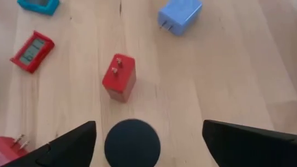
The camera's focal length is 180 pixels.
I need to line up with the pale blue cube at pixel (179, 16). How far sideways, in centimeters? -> Best guess: 5.6 cm right.
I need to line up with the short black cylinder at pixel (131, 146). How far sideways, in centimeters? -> Best guess: 1.3 cm left.
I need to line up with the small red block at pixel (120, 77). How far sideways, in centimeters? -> Best guess: 2.9 cm left.
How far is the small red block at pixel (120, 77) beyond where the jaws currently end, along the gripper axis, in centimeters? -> 11.4 cm.
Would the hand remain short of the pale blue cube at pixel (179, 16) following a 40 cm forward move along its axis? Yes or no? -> No
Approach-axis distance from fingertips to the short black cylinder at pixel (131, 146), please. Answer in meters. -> About 0.026 m.
